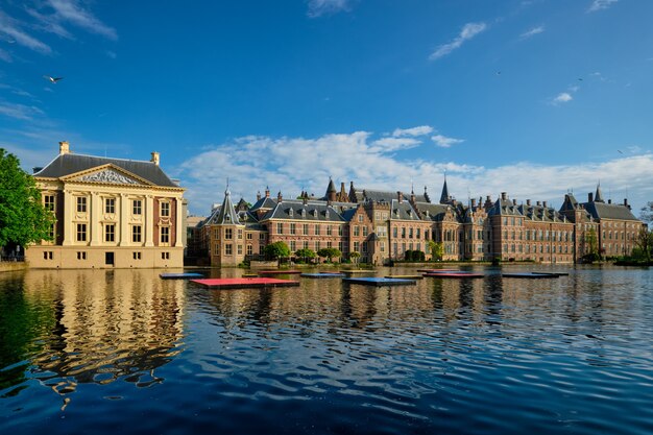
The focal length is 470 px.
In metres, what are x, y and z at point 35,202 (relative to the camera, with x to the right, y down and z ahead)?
(-37.85, -1.90, 60.91)

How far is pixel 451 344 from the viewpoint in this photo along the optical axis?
15648mm

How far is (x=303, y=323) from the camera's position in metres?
19.6

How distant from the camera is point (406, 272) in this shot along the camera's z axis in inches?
2601

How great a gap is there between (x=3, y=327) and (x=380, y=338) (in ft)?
47.6

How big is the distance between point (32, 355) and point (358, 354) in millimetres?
9642

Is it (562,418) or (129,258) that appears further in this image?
(129,258)

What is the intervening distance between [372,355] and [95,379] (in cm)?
757

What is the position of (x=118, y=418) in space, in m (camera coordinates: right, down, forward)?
(-4.02, 3.89, 9.04)

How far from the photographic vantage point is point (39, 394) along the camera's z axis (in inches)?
408

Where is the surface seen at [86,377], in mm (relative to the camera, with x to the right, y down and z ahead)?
(-6008, 3988, 11680)

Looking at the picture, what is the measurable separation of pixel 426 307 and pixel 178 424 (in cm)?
1873

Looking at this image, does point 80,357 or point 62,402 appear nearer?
point 62,402

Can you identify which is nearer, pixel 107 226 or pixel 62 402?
pixel 62 402

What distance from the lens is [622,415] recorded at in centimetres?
939

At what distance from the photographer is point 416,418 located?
30.0 ft

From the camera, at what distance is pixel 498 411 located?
9594 millimetres

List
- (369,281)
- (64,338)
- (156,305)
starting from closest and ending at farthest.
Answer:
1. (64,338)
2. (156,305)
3. (369,281)

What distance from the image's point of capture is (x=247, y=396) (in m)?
10.4

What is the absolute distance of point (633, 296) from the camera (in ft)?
107

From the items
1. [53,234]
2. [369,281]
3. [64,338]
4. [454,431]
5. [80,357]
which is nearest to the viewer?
[454,431]

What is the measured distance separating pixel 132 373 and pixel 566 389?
1070 cm

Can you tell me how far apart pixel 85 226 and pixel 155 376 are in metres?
64.7
